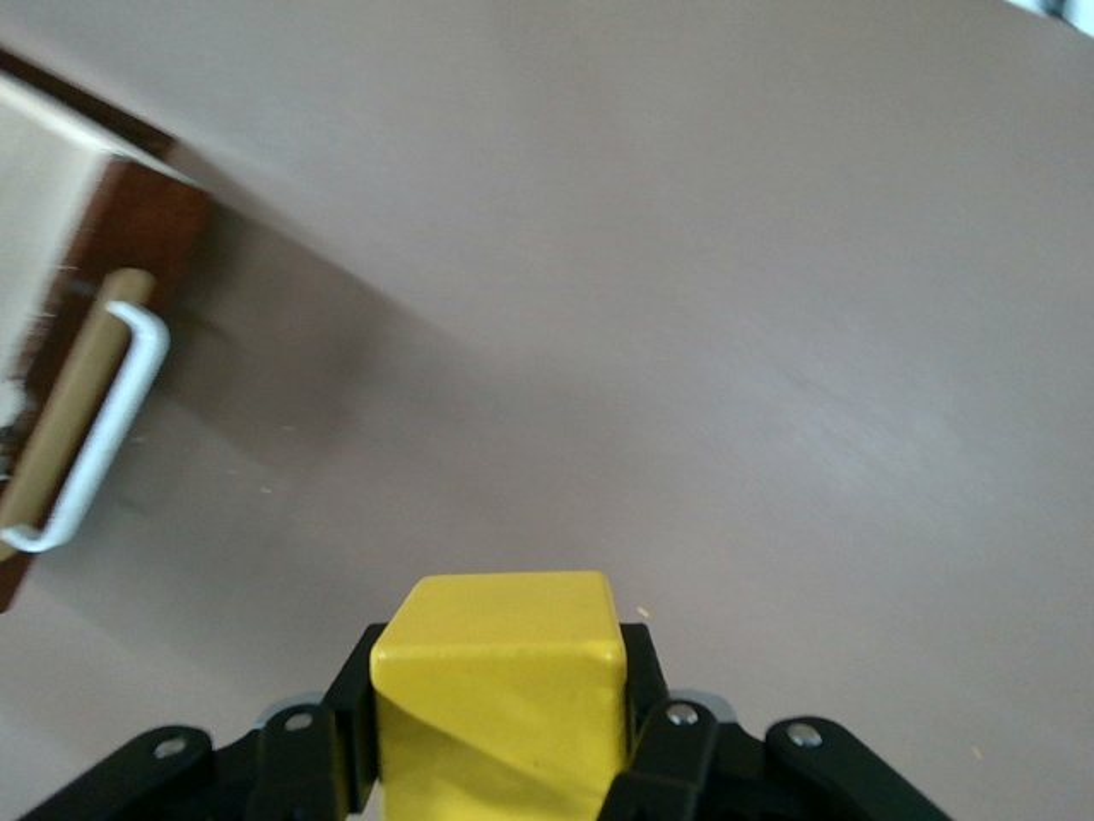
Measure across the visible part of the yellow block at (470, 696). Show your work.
True span ≈ 4.8 cm
Edge pixels: (375, 696), (624, 696)
Span in the image = 624 - 375 = 249 px
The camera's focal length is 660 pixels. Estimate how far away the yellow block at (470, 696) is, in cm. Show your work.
Depth = focal length · true span / span in the image = 660 · 4.8 / 249 = 12.7 cm
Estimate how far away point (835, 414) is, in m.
0.46
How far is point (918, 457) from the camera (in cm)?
45.6
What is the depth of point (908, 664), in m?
0.46
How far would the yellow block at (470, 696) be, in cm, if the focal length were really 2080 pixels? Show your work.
Depth = focal length · true span / span in the image = 2080 · 4.8 / 249 = 40.1 cm
